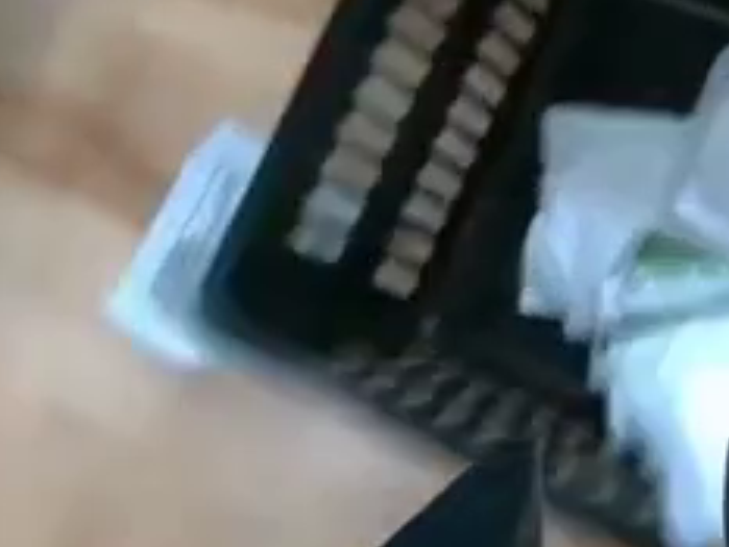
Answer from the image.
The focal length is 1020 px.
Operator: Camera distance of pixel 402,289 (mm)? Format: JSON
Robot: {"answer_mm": 197}
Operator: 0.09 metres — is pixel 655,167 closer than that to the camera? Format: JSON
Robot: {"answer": false}
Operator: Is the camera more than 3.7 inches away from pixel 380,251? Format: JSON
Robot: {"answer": true}
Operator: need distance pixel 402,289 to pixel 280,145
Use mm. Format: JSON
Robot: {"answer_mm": 42}
